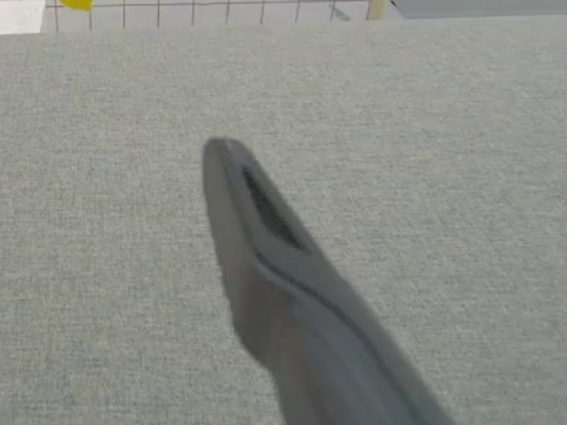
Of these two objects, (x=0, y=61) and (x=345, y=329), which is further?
(x=0, y=61)

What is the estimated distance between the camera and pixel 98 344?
24.1 centimetres

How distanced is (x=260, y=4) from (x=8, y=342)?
0.75 m

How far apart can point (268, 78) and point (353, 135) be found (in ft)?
0.20

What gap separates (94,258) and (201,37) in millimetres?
193

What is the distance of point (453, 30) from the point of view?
0.45 m

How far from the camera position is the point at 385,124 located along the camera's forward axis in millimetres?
363

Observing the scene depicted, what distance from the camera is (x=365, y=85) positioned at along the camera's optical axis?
388 millimetres

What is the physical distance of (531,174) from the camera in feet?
1.14

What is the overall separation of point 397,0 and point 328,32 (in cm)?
68.5

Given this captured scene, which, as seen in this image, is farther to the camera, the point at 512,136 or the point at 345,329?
the point at 512,136

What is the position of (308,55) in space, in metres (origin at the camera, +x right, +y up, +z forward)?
(0.014, 0.090, 0.408)

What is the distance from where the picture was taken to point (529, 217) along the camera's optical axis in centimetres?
32.7

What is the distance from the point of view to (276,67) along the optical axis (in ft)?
1.29

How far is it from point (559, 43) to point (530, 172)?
0.460ft

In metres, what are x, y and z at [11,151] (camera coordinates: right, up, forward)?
(-0.126, 0.027, 0.308)

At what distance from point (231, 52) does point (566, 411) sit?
236 mm

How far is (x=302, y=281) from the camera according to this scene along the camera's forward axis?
0.289 feet

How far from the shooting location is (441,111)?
1.239 ft

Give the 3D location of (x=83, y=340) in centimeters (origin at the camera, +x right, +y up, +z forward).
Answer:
(-6.9, -4.7, 24.1)
